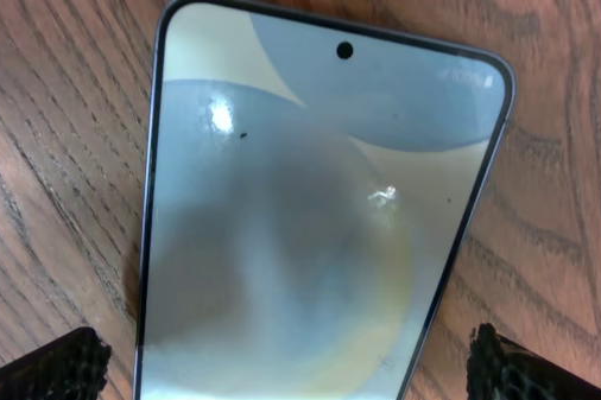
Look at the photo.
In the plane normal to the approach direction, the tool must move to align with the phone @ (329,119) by 0.01 m right and 0.05 m up.
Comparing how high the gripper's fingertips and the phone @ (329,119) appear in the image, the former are lower.
